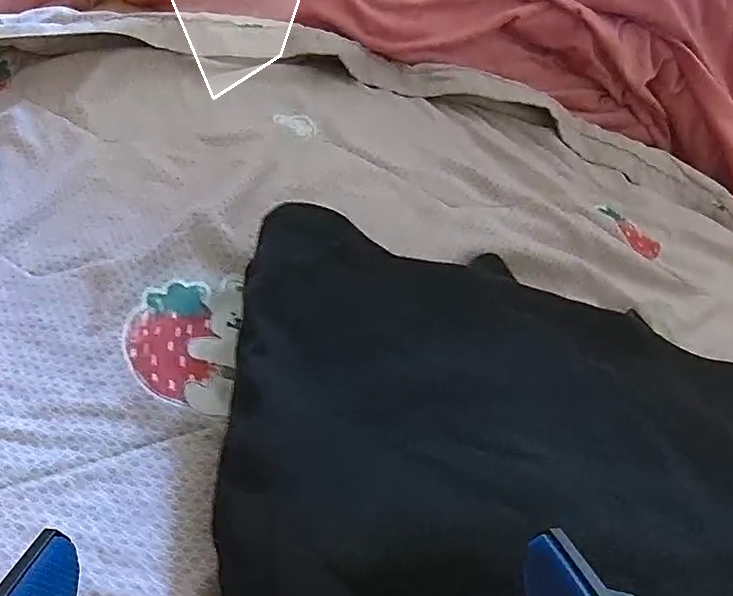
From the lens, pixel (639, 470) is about 263 mm away.
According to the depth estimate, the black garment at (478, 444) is 234 mm from the camera.
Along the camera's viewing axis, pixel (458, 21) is 524 mm out.
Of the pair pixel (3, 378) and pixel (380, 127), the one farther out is pixel (380, 127).
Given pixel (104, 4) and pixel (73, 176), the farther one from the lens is pixel (104, 4).
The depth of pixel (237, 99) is 411 mm.
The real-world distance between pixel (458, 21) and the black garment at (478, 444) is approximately 462 mm.
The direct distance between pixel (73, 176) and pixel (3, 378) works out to 151 mm.
